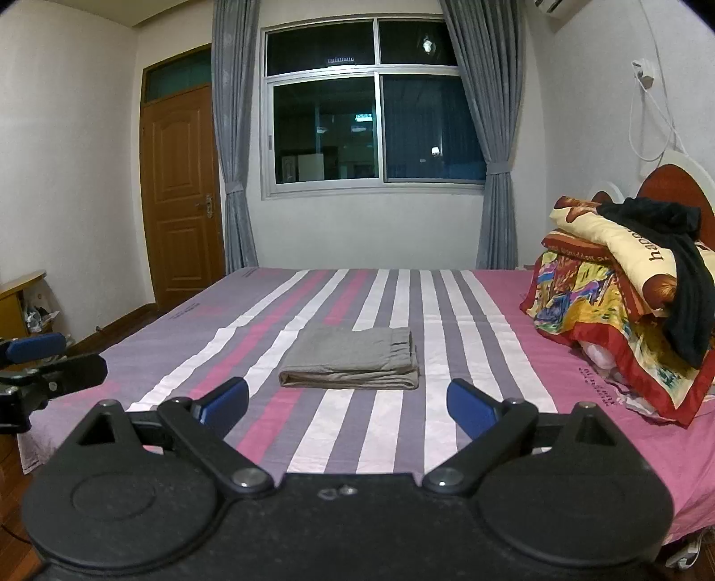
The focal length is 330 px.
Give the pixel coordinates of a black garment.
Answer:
(687,298)

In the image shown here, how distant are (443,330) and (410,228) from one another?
1480 millimetres

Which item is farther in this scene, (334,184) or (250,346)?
(334,184)

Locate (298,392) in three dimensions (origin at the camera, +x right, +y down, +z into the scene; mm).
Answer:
(-106, 177, 664)

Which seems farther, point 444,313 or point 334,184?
point 334,184

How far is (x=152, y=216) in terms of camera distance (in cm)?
239.8

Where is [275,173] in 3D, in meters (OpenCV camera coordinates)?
(-0.553, -0.985, 2.290)

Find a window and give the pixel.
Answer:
[376, 107]

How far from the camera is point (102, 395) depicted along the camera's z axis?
611 millimetres

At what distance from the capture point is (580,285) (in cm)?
75.7

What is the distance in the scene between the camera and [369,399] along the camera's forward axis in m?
0.635

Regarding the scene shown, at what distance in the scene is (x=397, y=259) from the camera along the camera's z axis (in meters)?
2.333

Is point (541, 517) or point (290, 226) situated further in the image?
point (290, 226)

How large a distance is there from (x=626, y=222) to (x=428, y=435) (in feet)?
2.400

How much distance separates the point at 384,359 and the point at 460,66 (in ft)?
7.247

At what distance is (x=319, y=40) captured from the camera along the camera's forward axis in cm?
192.8

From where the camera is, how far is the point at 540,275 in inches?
40.87

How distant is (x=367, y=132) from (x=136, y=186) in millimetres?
1981

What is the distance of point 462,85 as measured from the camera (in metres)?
1.927

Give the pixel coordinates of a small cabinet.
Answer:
(18, 300)

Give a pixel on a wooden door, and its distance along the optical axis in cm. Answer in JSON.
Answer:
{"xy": [181, 192], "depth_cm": 231.1}
